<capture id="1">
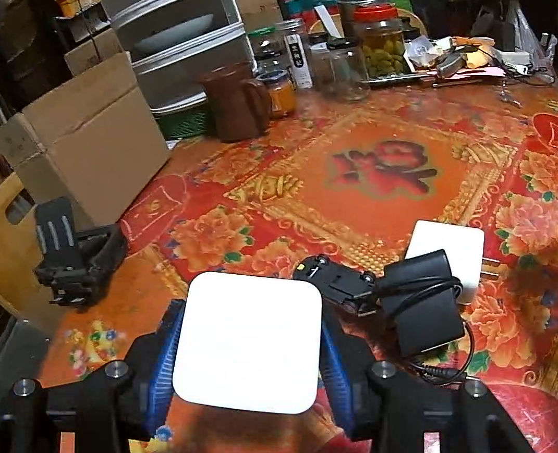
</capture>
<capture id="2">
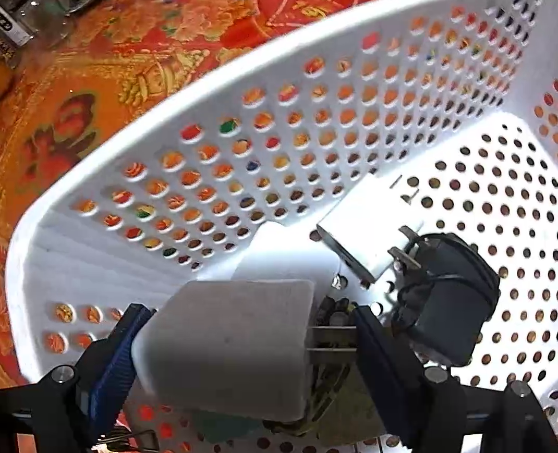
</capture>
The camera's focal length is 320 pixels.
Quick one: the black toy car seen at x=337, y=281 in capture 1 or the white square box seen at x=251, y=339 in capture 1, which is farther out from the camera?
black toy car
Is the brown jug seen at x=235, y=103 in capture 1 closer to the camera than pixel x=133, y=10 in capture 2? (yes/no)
no
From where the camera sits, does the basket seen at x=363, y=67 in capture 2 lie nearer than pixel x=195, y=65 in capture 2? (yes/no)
yes
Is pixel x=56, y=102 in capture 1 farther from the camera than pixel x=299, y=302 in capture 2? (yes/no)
yes
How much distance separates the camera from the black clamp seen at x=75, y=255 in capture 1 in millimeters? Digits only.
290
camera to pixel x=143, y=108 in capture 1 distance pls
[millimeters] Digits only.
459
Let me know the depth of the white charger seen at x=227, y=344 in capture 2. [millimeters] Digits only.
86
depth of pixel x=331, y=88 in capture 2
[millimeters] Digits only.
114
